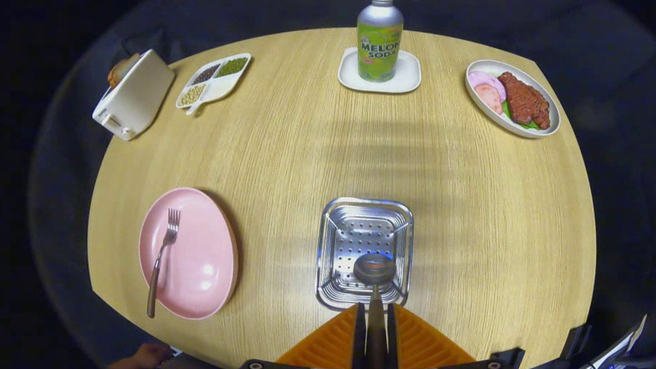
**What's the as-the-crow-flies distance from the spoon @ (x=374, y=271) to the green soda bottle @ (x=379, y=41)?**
33.3 cm

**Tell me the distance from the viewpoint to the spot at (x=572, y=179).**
23.9 cm

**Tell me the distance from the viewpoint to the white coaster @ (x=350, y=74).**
36.9 cm

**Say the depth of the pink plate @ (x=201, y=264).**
29.2 cm

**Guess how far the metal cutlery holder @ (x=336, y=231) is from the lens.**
27.9 cm

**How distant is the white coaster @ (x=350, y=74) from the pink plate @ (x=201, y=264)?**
40.7 cm

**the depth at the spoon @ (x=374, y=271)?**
24.6 cm

